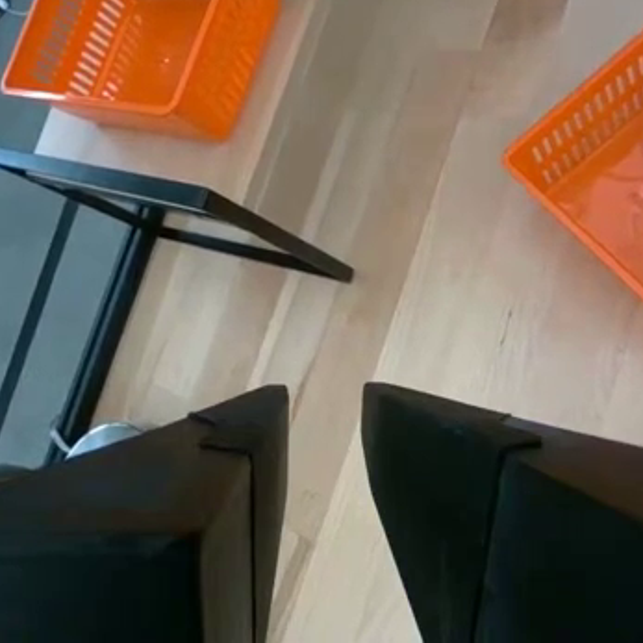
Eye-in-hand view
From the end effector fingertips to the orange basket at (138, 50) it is 13.7 inches.
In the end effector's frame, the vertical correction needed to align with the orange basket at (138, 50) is 3.3 inches up.
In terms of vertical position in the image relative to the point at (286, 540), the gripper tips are further up.
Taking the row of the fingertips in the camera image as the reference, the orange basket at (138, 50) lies above it.
